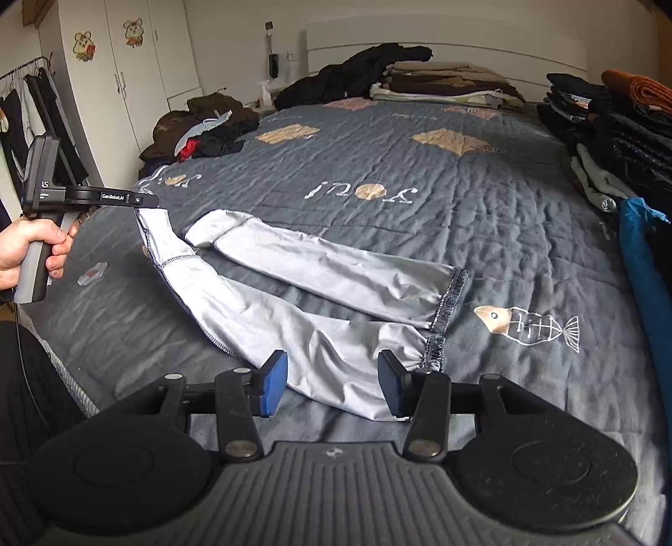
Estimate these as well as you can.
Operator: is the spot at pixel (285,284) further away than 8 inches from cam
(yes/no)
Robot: yes
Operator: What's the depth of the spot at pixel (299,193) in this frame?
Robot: 23.2 inches
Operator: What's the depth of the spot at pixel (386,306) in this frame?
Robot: 13.4 inches
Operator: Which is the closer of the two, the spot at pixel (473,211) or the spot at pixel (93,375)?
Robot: the spot at pixel (93,375)
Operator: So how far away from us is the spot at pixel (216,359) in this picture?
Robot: 12.0 inches
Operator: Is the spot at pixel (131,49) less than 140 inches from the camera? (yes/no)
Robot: yes
